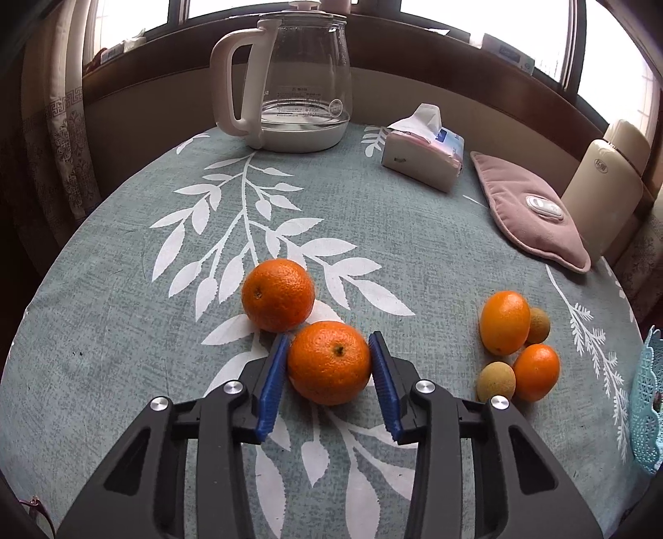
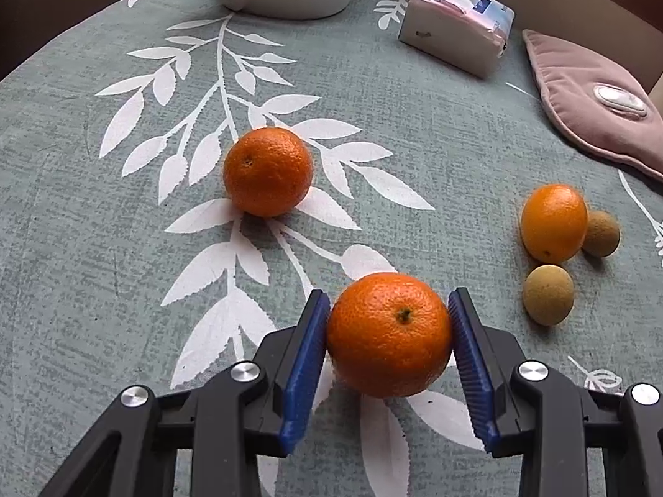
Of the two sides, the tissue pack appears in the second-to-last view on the right.
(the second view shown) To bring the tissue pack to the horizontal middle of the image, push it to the left.
